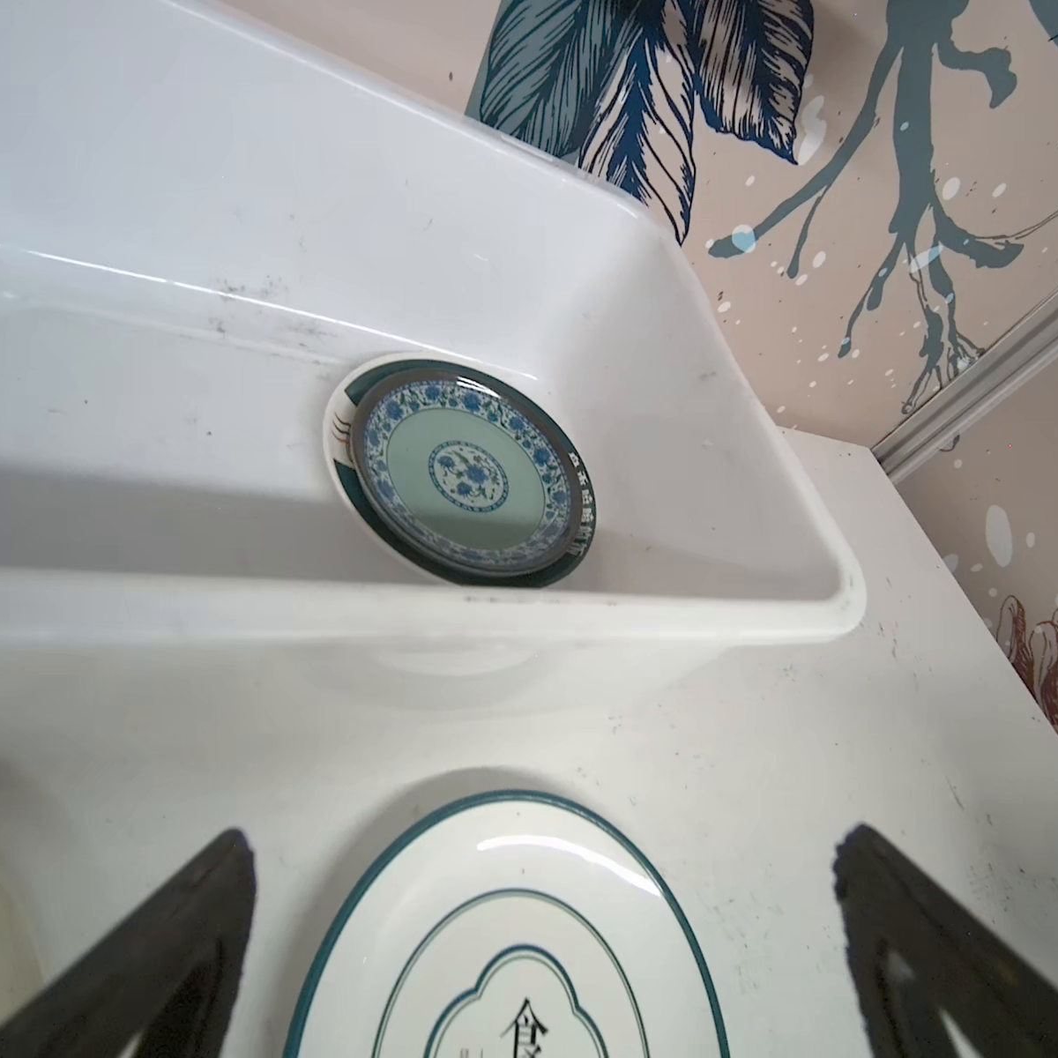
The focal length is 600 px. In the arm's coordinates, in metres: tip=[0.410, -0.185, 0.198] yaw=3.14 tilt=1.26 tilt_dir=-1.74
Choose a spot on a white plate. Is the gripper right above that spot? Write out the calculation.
White plate: pixel (337, 438)
Where the gripper would land: (313, 998)
Offset right in the image ~ -0.047 m, after correcting for the viewing angle (in raw pixels, the point is right of the landing spot)
Offset up in the image ~ 0.235 m
Image right, in the arm's axes = (cos(yaw), sin(yaw)) = (cos(3.14), sin(3.14)) = (-1.000, 0.002)
Image up, in the arm's axes = (-sin(yaw), cos(yaw)) = (-0.002, -1.000)
Move = offset right * image right + offset up * image up = -0.047 * (-1.000, 0.002) + 0.235 * (-0.002, -1.000) = (0.047, -0.235) m
Target = tip + move = (0.410, -0.185) + (0.047, -0.235) = (0.457, -0.420) m
Distance to move = sqrt(0.047**2 + (-0.235)**2) = 0.240 m
Lined up (within 0.02 m)? 0.240 >= 0.02, so no
